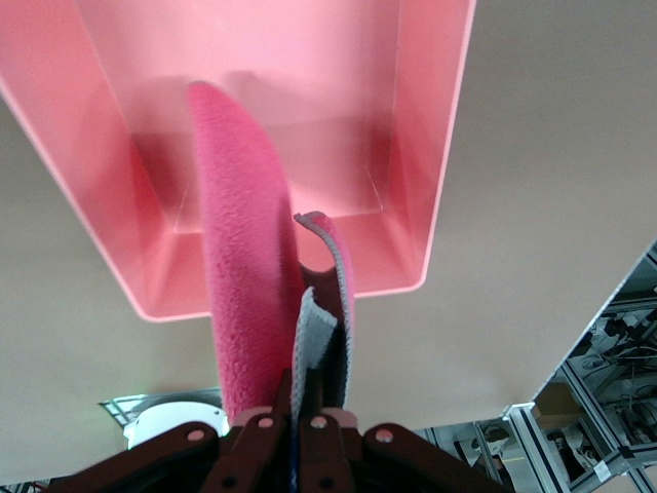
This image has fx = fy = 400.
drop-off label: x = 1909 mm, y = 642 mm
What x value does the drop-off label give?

The drop-off label gives an x value of 1909 mm.

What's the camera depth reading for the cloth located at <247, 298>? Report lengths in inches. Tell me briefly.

The distance from the camera to the cloth located at <247, 298> is 7.0in.

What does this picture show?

It shows a gripper holding a pink cloth in front of a pink bin on a pale surface.

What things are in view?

A pink cloth, a pink bin, a dark gripper, a pale surface, a white rounded object, metal framing, cables and a brown box-like object are in view.

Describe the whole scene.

A dark gripper holds a fuzzy pink cloth with grey stitched edging over a pale, plain surface. A pink rectangular bin sits beyond the cloth. Metal framing and cables show past the edge of the surface, along with a white rounded object at the lower left.

